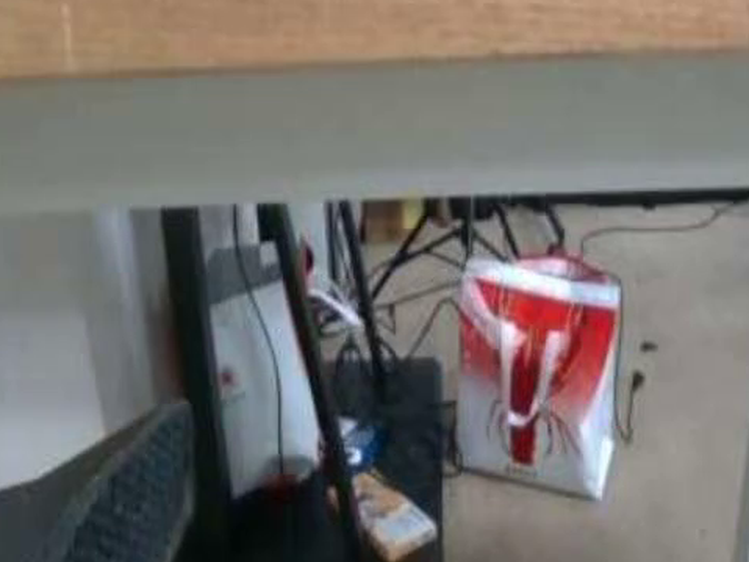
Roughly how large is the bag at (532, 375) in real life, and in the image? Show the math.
True size ≈ 27.2 cm
Opposite edges: (460, 372), (613, 379)
Apparent size = √((613 − 460)² + (379 − 372)²) = 153 px
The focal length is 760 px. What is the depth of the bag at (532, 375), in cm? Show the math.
Distance from the camera = focal length × true size ÷ apparent size = 760 × 27.2 ÷ 153 = 135.1 cm
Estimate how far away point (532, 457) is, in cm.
137.9
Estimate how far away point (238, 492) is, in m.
1.163
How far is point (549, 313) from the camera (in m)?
1.304
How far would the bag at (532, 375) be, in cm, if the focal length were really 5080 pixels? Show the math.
Distance from the camera = focal length × true size ÷ apparent size = 5080 × 27.2 ÷ 153 = 903.1 cm
